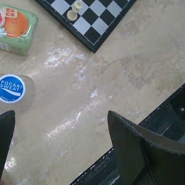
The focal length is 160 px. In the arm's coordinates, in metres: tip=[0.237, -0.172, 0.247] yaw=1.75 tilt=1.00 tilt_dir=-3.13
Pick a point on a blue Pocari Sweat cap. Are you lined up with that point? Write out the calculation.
Blue Pocari Sweat cap: at (10, 89)
Going straight down, the gripper lands at: (38, 110)
Offset right in the image ≈ -0.046 m
Offset up in the image ≈ 0.023 m
Image right, in the arm's axes = (cos(yaw), sin(yaw)) = (cos(1.75), sin(1.75)) = (-0.178, 0.984)
Image up, in the arm's axes = (-sin(yaw), cos(yaw)) = (-0.984, -0.178)
Move = offset right × image right + offset up × image up = -0.046 × (-0.178, 0.984) + 0.023 × (-0.984, -0.178) = (-0.014, -0.049) m
Goal = tip + move = (0.237, -0.172) + (-0.014, -0.049) = (0.223, -0.221) m
Length of the move = √((-0.014)² + (-0.049)²) = 0.051 m
Lined up (within 0.02 m)? 0.051 ≥ 0.02, so no
